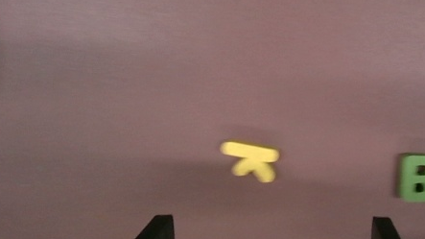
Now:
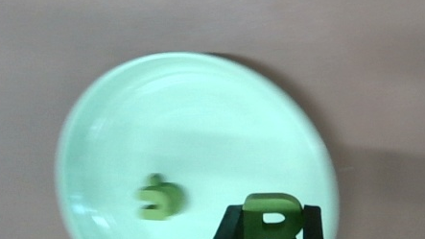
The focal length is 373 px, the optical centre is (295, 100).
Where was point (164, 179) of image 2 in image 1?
out of view
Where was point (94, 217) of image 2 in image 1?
out of view
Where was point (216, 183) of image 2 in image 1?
out of view
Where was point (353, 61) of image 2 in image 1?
out of view
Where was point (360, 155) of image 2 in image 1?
out of view
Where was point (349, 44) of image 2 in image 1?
out of view
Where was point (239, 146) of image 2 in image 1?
out of view
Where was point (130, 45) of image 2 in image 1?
out of view
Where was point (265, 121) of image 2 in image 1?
out of view
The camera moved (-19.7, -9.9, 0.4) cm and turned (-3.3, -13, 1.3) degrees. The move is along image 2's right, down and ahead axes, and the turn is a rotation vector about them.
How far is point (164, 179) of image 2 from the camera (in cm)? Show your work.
Match in image 1: out of view, so can't triangulate
Depth: about 27.9 cm
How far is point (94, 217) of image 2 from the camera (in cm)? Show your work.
Match in image 1: out of view, so can't triangulate
Depth: about 28.3 cm
